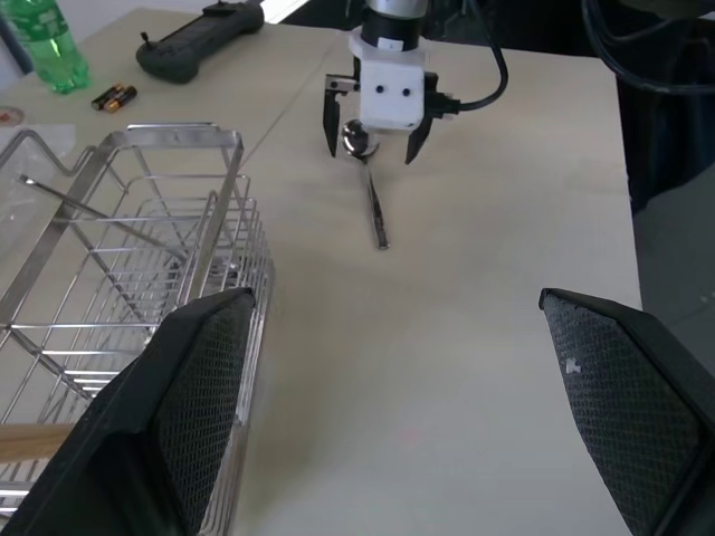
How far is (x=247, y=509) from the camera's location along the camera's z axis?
9.89 inches

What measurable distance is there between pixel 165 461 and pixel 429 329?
0.277 metres

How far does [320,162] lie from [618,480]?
0.410 m

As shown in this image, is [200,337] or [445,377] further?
[445,377]

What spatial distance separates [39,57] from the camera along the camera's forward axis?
1.761 ft

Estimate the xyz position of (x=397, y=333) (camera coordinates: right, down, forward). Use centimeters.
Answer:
(3.2, 4.6, 32.3)

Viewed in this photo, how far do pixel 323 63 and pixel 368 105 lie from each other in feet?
1.116

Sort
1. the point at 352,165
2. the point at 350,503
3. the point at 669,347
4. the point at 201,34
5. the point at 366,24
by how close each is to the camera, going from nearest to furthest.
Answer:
the point at 669,347 → the point at 350,503 → the point at 366,24 → the point at 352,165 → the point at 201,34

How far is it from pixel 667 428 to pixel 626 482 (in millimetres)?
16

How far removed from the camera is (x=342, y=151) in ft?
1.512

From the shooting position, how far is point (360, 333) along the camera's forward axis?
0.324 m

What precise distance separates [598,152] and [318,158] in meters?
0.297

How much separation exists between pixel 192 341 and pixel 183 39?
647 millimetres

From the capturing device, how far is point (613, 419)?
0.247 ft

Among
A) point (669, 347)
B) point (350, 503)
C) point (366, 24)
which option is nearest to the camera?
point (669, 347)

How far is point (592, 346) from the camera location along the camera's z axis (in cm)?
8.1

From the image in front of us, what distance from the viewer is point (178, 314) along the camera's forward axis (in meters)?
0.078

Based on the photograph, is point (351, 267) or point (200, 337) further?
point (351, 267)

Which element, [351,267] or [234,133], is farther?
[351,267]

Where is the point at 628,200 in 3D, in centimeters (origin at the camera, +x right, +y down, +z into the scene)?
(26.2, -6.8, 41.6)

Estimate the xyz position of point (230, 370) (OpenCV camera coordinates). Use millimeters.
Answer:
(-24, 20, 87)

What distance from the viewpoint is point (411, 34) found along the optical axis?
0.327m

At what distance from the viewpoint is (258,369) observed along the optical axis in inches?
12.11
